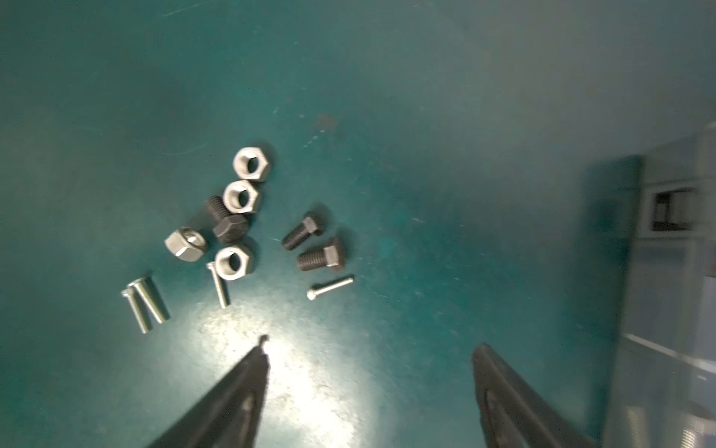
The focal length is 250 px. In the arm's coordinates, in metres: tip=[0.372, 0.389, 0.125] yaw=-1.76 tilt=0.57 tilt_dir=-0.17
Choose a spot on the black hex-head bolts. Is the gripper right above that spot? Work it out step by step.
Black hex-head bolts: pixel (321, 255)
Going straight down, the gripper lands at: (366, 299)
Gap right in the image ≈ -0.033 m
Gap up in the image ≈ 0.033 m
Image right, in the arm's axes = (cos(yaw), sin(yaw)) = (cos(-1.76), sin(-1.76)) = (-0.188, -0.982)
Image up, in the arm's axes = (-sin(yaw), cos(yaw)) = (0.982, -0.188)
Move = gap right * image right + gap up * image up = -0.033 * (-0.188, -0.982) + 0.033 * (0.982, -0.188) = (0.039, 0.026) m
New position = tip + move = (0.372, 0.389) + (0.039, 0.026) = (0.411, 0.415) m
Length of the move = sqrt(0.039^2 + 0.026^2) = 0.047 m
Lined up (within 0.02 m)? 0.047 >= 0.02, so no
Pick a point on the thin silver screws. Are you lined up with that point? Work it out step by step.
Thin silver screws: pixel (332, 287)
Going straight down, the gripper lands at: (366, 299)
Gap right in the image ≈ -0.027 m
Gap up in the image ≈ 0.008 m
Image right, in the arm's axes = (cos(yaw), sin(yaw)) = (cos(-1.76), sin(-1.76)) = (-0.188, -0.982)
Image up, in the arm's axes = (-sin(yaw), cos(yaw)) = (0.982, -0.188)
Move = gap right * image right + gap up * image up = -0.027 * (-0.188, -0.982) + 0.008 * (0.982, -0.188) = (0.013, 0.025) m
New position = tip + move = (0.372, 0.389) + (0.013, 0.025) = (0.385, 0.414) m
Length of the move = sqrt(0.013^2 + 0.025^2) = 0.028 m
Lined up (within 0.02 m)? 0.028 >= 0.02, so no
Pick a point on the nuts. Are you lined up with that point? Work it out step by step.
Nuts: pixel (240, 197)
Going straight down, the gripper lands at: (366, 299)
Gap right in the image ≈ -0.104 m
Gap up in the image ≈ 0.077 m
Image right, in the arm's axes = (cos(yaw), sin(yaw)) = (cos(-1.76), sin(-1.76)) = (-0.188, -0.982)
Image up, in the arm's axes = (-sin(yaw), cos(yaw)) = (0.982, -0.188)
Move = gap right * image right + gap up * image up = -0.104 * (-0.188, -0.982) + 0.077 * (0.982, -0.188) = (0.095, 0.088) m
New position = tip + move = (0.372, 0.389) + (0.095, 0.088) = (0.467, 0.477) m
Length of the move = sqrt(0.095^2 + 0.088^2) = 0.129 m
Lined up (within 0.02 m)? 0.129 >= 0.02, so no
